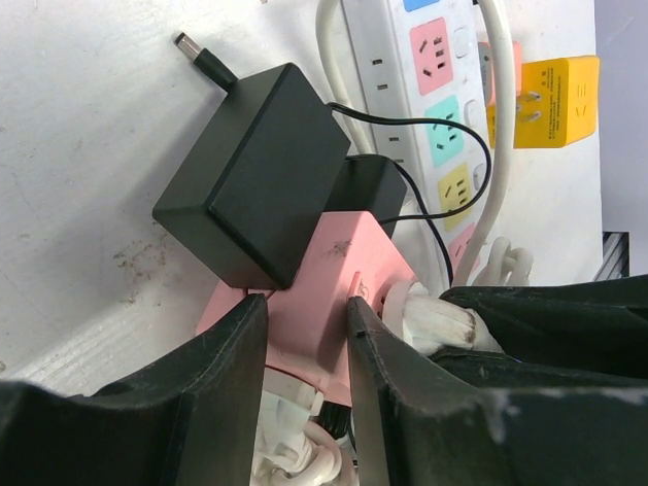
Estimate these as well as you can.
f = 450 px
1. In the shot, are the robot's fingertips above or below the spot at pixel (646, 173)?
below
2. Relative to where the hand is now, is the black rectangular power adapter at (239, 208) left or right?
left
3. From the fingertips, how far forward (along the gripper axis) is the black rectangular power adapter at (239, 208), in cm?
1.5 cm
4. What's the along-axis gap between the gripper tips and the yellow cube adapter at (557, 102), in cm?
19.2 cm
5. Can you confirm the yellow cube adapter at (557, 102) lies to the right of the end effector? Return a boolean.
true
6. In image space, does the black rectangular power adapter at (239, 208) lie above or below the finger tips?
above
